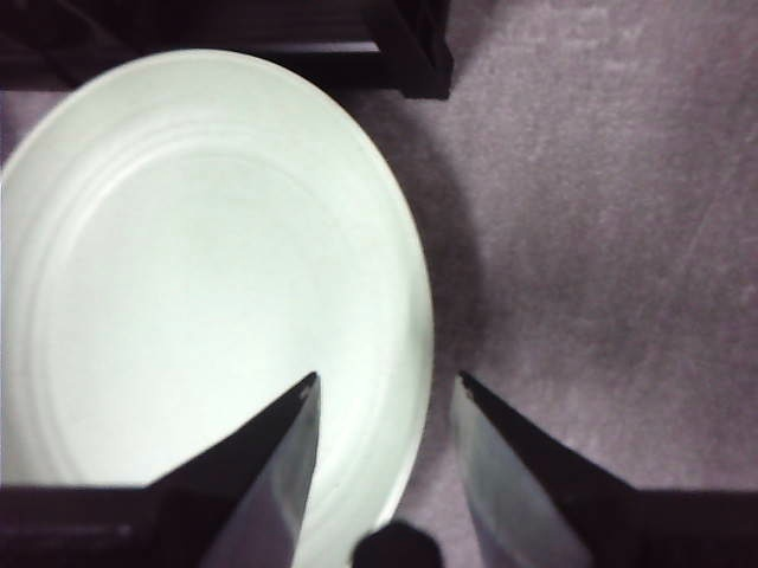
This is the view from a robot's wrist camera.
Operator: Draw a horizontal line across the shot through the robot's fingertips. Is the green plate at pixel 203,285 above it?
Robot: yes
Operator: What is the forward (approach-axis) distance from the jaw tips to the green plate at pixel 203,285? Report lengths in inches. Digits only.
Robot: 3.1
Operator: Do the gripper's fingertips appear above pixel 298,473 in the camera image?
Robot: yes
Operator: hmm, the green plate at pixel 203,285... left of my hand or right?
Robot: left
